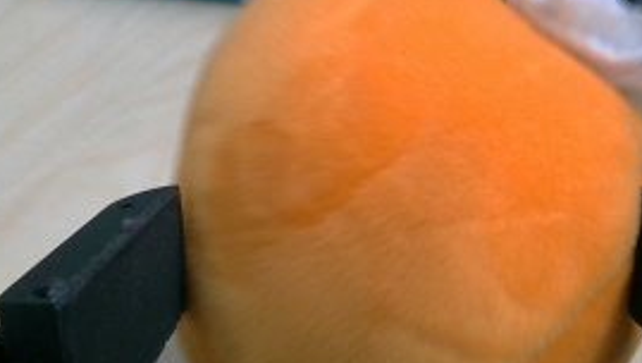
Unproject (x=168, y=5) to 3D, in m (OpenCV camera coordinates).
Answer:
(-0.080, -0.093, 0.279)

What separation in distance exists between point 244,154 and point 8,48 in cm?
21.2

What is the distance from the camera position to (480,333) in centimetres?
7.5

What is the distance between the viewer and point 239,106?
3.41 inches

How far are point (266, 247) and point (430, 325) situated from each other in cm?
2.8

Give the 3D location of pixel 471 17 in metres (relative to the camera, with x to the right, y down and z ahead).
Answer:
(0.030, -0.032, 0.099)

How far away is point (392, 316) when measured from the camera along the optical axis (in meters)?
0.076

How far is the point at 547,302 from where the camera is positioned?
7.9 cm

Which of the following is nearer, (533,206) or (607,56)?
(533,206)

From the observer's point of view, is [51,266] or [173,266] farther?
[173,266]

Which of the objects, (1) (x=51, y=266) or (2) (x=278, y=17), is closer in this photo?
(1) (x=51, y=266)

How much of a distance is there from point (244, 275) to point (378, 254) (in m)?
0.023

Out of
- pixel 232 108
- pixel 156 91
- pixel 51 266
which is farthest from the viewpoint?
pixel 156 91

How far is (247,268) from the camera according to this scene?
0.277 feet

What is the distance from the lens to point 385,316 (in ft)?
0.249

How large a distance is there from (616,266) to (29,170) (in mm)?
196

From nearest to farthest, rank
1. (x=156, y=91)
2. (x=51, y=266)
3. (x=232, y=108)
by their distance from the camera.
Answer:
(x=51, y=266)
(x=232, y=108)
(x=156, y=91)

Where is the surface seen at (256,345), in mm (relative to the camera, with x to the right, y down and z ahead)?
(-10, 26, 83)

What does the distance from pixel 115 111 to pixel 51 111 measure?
2.5 cm

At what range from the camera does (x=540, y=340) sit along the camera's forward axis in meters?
0.077

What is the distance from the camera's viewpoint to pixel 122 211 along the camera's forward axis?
0.276 feet

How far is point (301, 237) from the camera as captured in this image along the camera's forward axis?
0.262 ft
